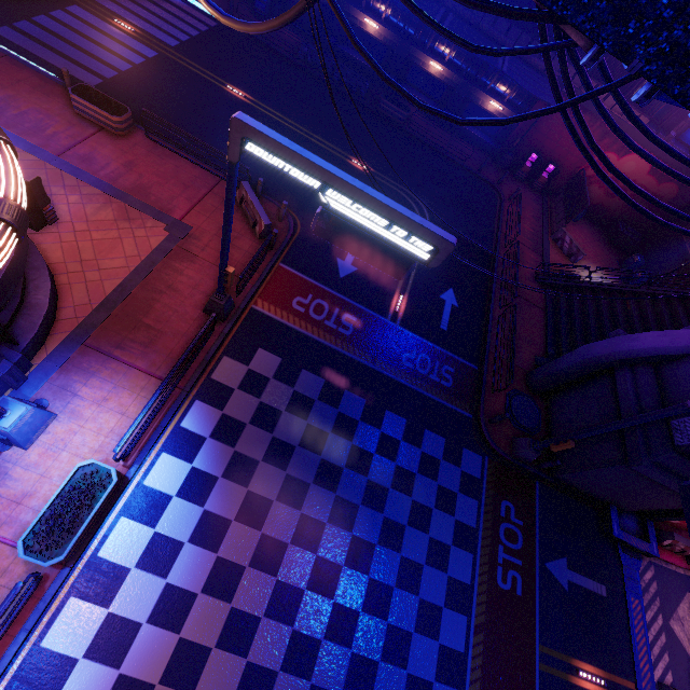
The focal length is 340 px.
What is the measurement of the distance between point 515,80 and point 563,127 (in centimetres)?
712

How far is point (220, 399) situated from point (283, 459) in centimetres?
290

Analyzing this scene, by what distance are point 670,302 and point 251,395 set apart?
75.7ft

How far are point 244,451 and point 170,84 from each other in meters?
19.1

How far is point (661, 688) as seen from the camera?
12.4 m

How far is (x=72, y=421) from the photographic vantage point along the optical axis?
31.8ft

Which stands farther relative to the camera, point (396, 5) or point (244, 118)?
point (396, 5)

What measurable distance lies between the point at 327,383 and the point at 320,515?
458 centimetres

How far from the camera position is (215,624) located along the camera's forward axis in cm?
895

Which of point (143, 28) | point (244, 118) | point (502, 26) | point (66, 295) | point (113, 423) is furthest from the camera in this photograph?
point (502, 26)

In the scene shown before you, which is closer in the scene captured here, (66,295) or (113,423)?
(113,423)

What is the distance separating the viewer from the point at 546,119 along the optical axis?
2427 cm

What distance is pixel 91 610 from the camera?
8266 millimetres

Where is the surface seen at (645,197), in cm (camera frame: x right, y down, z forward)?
(673, -330, 773)

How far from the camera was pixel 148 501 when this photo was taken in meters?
9.62

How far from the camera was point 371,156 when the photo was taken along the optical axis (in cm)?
2147

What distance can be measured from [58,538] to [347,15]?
31.7m

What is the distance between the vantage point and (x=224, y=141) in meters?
17.4

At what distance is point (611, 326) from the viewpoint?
19.0 metres

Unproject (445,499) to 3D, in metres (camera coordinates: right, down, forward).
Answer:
(3.75, 5.75, 12.82)

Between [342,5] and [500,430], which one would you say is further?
[342,5]

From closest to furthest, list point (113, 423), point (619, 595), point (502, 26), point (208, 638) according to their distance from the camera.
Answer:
point (208, 638), point (113, 423), point (619, 595), point (502, 26)

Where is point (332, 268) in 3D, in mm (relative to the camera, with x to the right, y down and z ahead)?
(-577, -3535, 16047)
